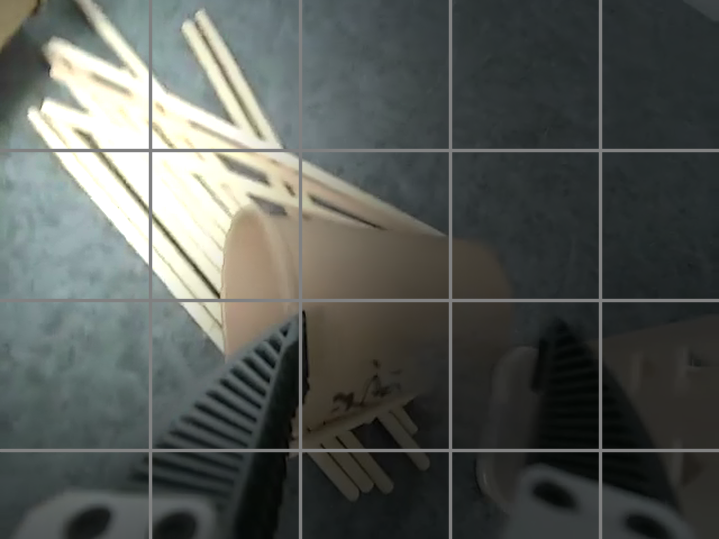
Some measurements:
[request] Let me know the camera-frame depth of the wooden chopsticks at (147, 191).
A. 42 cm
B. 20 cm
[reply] B
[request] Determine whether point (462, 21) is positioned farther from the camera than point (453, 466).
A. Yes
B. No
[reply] A
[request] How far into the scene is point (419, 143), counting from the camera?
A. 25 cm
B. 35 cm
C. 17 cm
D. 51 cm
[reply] A
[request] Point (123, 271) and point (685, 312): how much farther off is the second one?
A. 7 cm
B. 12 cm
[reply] A
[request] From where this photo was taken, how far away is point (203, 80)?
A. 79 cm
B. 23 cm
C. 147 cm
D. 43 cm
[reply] B
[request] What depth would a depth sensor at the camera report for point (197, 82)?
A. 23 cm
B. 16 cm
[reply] A
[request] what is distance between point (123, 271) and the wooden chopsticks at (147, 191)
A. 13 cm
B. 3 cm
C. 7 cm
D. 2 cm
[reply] B
